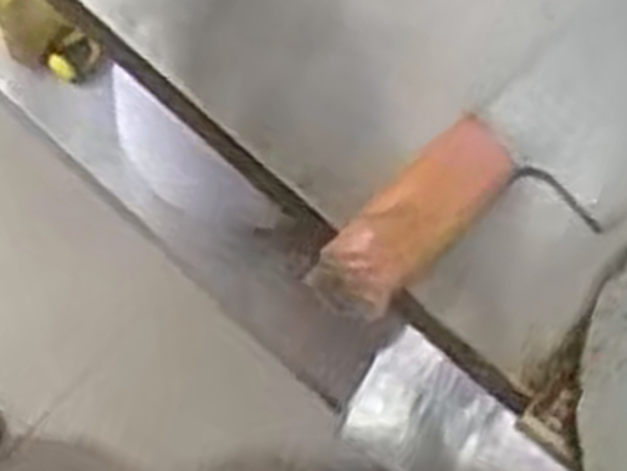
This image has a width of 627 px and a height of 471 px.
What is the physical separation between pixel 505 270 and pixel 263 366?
0.685m

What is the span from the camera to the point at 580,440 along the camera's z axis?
21.95 inches

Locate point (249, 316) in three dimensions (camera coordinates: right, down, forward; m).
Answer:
(-0.053, 0.067, 1.168)

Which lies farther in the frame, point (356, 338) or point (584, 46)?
point (356, 338)

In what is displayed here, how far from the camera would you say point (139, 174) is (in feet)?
3.871

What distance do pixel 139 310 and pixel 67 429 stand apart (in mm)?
142

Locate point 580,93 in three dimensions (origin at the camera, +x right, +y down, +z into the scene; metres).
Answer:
(0.119, -0.064, 0.627)

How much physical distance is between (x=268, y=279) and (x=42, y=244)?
0.263 m

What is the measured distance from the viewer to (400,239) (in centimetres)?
58.7

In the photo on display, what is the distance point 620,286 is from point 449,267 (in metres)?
0.075

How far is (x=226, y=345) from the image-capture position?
1.277 metres

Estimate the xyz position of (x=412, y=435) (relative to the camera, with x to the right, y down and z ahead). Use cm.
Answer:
(7.7, 15.5, 110.4)

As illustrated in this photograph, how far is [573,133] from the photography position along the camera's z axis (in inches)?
24.37

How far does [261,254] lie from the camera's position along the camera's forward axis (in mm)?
1151

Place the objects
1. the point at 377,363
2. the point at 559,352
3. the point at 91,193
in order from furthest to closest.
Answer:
the point at 91,193, the point at 377,363, the point at 559,352

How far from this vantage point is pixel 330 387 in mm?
1144

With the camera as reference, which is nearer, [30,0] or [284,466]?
[30,0]

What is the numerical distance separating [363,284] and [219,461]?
74.3 cm

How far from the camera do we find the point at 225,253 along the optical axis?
1.165 meters

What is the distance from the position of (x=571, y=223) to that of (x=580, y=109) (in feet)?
0.175

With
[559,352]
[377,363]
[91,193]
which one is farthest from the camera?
[91,193]

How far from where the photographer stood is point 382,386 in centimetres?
110.7

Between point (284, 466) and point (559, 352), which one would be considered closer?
point (559, 352)
